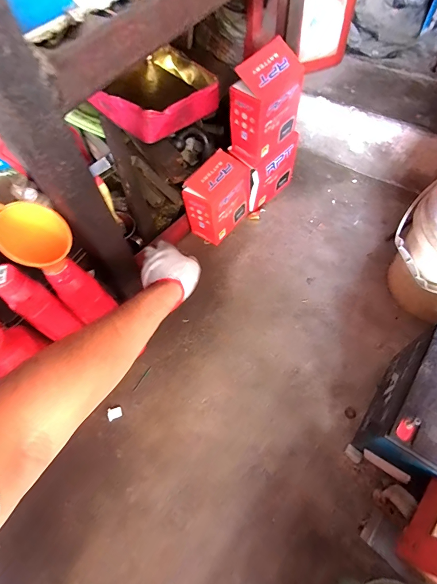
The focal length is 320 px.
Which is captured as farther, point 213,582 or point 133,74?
point 133,74

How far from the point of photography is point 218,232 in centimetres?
73.5

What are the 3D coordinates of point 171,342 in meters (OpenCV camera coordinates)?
(-0.096, 0.102, 0.653)

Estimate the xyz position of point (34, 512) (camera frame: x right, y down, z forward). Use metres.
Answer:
(-0.302, 0.361, 0.531)

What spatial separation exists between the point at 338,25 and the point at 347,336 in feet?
2.26

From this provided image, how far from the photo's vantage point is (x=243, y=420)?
57.5cm

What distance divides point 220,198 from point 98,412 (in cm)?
47.5

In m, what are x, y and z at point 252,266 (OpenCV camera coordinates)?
(0.077, -0.058, 0.729)

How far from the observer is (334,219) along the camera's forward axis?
781 millimetres

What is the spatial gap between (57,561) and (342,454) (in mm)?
481

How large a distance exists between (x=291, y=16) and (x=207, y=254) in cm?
48.9

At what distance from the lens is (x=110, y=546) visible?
1.657 ft

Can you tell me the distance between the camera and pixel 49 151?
0.35 meters

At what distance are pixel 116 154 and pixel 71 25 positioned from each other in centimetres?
38.0

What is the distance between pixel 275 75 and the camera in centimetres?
58.1

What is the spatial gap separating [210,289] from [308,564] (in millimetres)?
488

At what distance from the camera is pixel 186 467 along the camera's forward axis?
548 millimetres

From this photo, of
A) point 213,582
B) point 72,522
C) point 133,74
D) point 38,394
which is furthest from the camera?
point 133,74

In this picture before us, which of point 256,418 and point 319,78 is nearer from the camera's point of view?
point 256,418

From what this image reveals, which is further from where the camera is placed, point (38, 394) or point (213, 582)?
point (213, 582)

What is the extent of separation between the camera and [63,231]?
0.43 m

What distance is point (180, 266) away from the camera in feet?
1.61

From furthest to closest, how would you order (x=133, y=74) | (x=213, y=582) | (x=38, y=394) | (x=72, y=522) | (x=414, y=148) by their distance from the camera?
(x=133, y=74) > (x=414, y=148) > (x=72, y=522) > (x=213, y=582) > (x=38, y=394)
